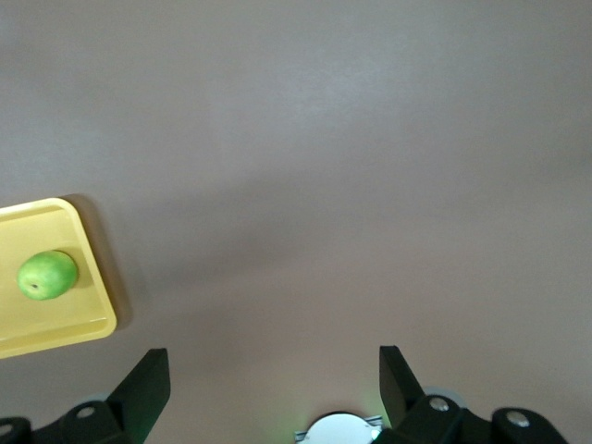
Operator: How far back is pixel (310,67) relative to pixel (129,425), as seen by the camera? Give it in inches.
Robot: approximately 17.9 inches
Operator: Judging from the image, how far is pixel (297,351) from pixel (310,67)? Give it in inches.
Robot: approximately 20.3 inches
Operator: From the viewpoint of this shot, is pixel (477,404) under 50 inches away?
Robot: yes
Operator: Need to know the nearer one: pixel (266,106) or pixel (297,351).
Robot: pixel (266,106)
